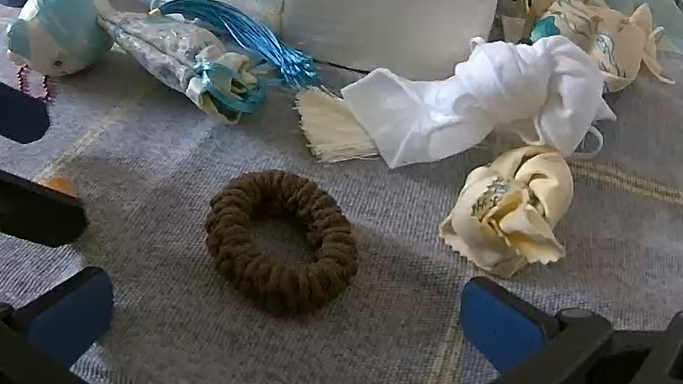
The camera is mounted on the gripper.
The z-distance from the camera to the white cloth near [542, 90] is 16cm.
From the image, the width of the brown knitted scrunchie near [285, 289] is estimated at 5cm.
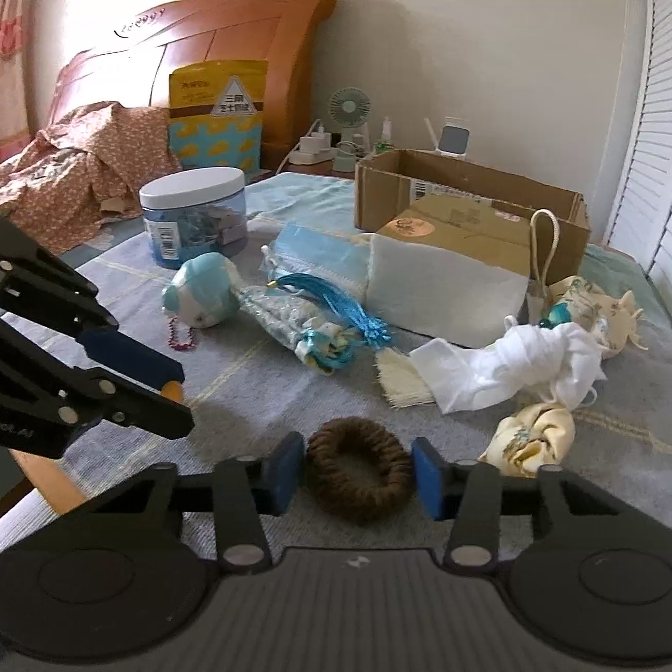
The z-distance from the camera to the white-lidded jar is 28cm.
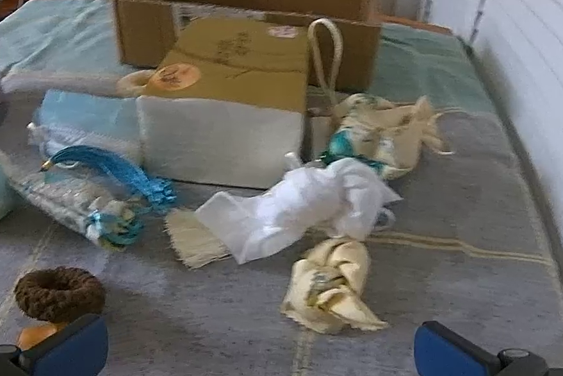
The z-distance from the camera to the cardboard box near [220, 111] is 26cm.
